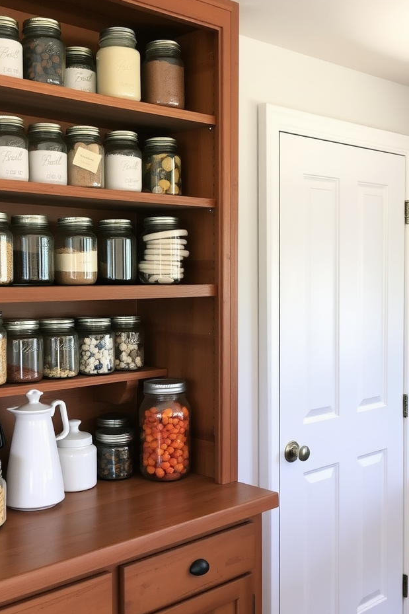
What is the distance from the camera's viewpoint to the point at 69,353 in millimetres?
2179

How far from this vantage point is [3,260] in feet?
6.47

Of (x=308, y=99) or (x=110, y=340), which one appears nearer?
(x=110, y=340)

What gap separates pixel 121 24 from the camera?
2340 millimetres

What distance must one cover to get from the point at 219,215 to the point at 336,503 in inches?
47.6

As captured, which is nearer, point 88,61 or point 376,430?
point 88,61

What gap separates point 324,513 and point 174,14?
178cm

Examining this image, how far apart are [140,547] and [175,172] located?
110cm

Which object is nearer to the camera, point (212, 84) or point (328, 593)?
point (212, 84)

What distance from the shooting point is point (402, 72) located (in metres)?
3.13

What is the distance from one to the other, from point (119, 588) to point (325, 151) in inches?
65.0

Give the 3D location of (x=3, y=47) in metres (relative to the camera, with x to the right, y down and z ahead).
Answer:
(-0.50, -0.65, 1.92)

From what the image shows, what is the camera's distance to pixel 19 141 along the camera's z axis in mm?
1979

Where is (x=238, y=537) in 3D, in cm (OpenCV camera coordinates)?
(10, 65, 214)

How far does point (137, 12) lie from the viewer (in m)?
2.21

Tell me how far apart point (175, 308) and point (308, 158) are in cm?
72

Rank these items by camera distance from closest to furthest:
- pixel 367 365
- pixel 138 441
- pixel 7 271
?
pixel 7 271 → pixel 138 441 → pixel 367 365

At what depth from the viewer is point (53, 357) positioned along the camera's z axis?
216 centimetres

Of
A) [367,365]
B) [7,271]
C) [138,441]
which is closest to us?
[7,271]

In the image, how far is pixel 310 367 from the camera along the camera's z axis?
269cm

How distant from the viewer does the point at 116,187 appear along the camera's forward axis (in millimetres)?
2168

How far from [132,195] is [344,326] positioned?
1.06m

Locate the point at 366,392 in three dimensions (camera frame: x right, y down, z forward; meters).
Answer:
(0.63, 0.33, 2.91)
